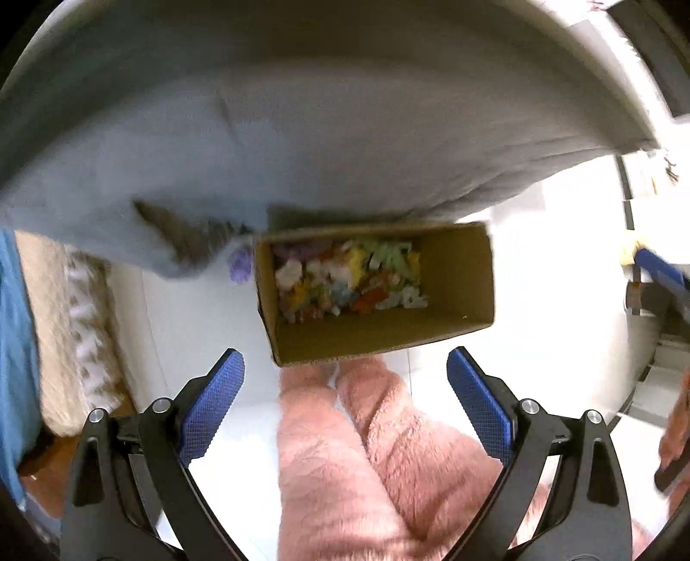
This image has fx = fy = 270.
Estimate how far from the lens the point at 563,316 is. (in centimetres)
99.8 centimetres
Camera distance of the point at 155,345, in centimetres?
63.3 centimetres
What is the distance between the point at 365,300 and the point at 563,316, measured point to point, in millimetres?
1108 millimetres
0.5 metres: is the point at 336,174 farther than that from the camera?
no
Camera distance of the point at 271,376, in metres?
0.722 metres
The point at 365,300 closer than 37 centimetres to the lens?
no
